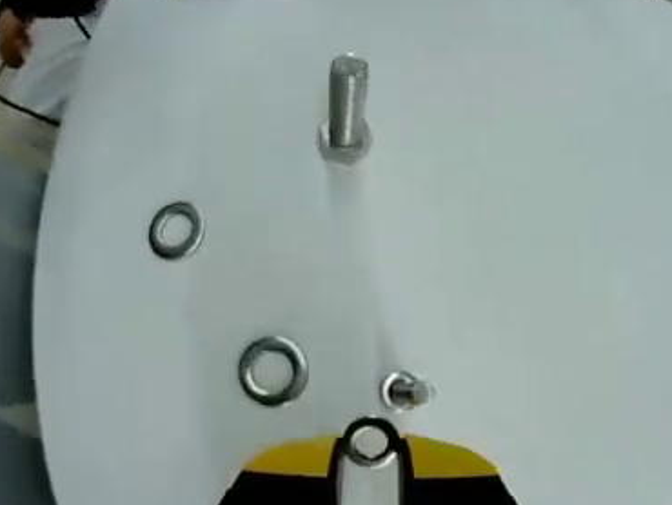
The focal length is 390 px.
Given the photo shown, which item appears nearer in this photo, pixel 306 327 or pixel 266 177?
pixel 306 327

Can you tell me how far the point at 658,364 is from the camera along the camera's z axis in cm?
18.5

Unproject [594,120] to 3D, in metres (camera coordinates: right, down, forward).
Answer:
(0.211, -0.112, 0.252)

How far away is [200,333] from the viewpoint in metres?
0.20

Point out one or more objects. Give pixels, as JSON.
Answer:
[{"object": "small steel washer", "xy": [373, 429]}]

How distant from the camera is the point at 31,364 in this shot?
7.57 inches

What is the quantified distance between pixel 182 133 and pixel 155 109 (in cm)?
3.8

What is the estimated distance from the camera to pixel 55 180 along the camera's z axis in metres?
0.23

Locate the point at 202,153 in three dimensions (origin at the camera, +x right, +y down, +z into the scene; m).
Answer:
(-0.086, -0.064, 0.234)

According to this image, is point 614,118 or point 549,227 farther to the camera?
point 614,118

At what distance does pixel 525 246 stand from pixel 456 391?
9.7cm

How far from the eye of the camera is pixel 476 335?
0.20 m

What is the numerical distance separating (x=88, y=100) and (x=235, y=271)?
0.21 meters

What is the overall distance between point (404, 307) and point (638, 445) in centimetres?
18.7

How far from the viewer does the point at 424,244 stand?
0.21 m

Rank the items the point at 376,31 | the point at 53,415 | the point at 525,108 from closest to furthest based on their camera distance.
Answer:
the point at 53,415, the point at 525,108, the point at 376,31

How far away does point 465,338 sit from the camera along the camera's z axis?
194 mm

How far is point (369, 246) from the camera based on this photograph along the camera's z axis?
0.696 feet
